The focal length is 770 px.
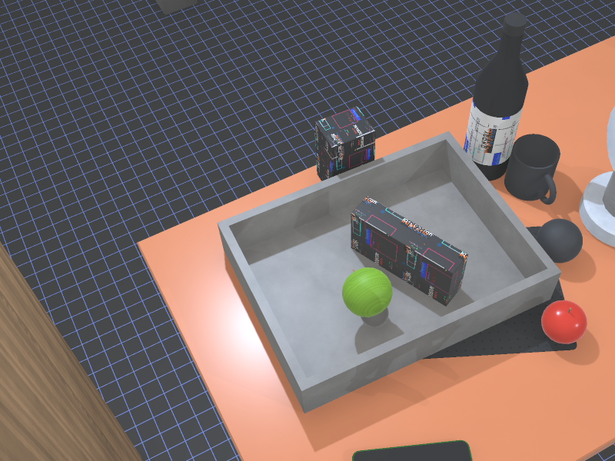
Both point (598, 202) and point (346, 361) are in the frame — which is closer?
point (346, 361)

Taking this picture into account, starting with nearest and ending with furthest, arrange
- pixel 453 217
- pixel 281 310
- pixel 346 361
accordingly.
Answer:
pixel 346 361 < pixel 281 310 < pixel 453 217

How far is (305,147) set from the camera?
237.9cm

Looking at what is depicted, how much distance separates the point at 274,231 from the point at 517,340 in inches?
15.77

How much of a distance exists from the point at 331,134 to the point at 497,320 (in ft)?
1.207

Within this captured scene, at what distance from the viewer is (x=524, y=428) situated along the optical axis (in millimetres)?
1022

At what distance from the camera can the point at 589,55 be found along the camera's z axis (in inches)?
56.17

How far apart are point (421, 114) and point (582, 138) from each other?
1.150 metres

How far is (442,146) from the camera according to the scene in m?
1.234

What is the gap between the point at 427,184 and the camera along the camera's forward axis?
1.263 meters

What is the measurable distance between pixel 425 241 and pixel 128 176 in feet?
4.774

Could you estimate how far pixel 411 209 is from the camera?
1.236 meters

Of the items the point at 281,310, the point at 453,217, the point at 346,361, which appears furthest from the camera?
the point at 453,217

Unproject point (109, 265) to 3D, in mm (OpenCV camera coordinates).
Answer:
(-555, 98, 2157)

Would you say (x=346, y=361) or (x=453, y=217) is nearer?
(x=346, y=361)

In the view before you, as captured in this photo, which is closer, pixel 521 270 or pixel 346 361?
pixel 346 361

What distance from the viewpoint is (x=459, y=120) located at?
1.348 metres

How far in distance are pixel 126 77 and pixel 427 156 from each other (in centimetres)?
162.8

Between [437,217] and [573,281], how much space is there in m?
0.227

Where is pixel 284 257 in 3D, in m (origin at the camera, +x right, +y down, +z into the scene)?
(-0.036, 0.042, 1.193)

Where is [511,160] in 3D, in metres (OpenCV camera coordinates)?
(0.320, -0.110, 1.207)

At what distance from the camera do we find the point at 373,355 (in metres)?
1.011

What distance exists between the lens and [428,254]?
107.4 centimetres
